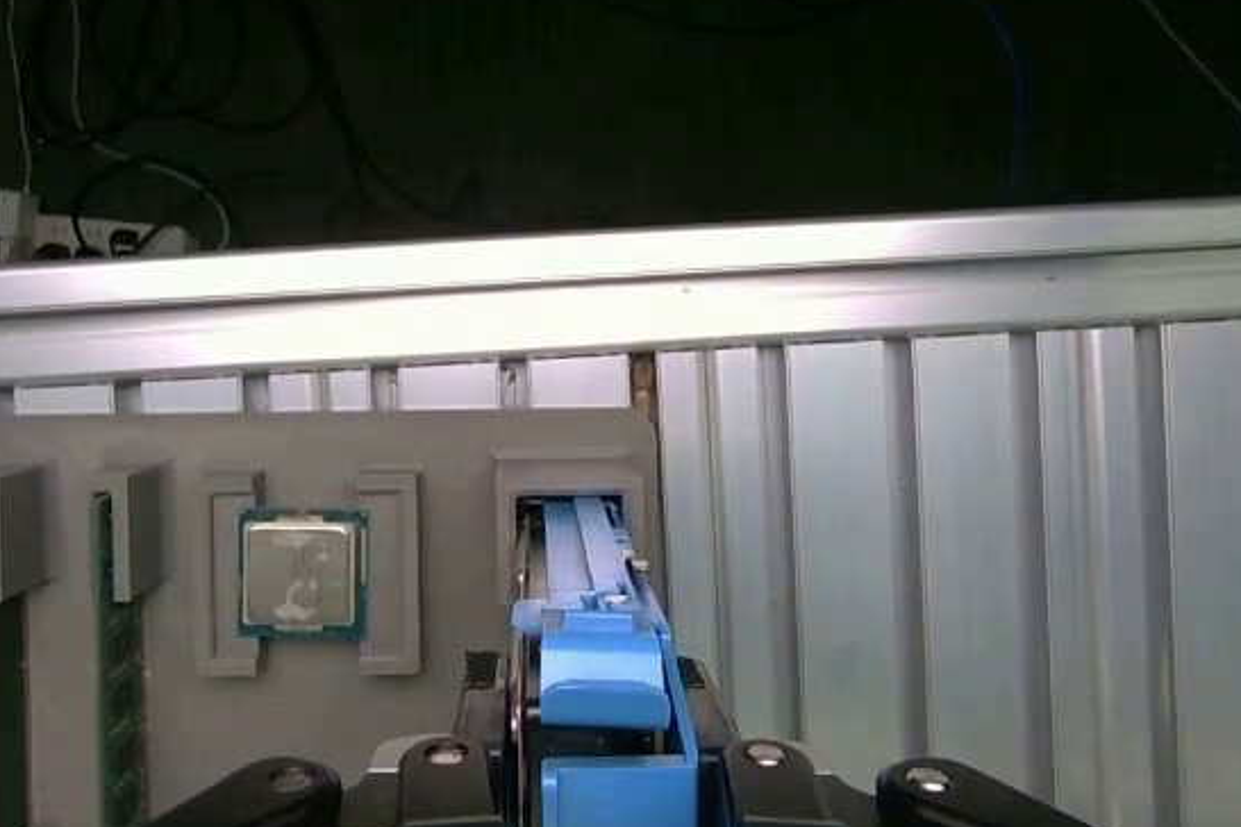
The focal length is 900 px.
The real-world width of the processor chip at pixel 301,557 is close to 4 centimetres.
